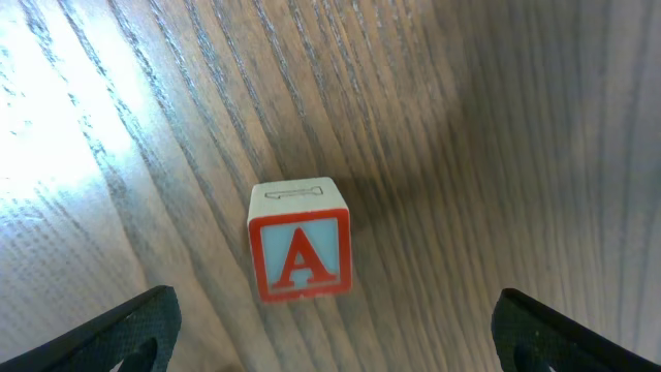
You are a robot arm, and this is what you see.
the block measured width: 29 millimeters
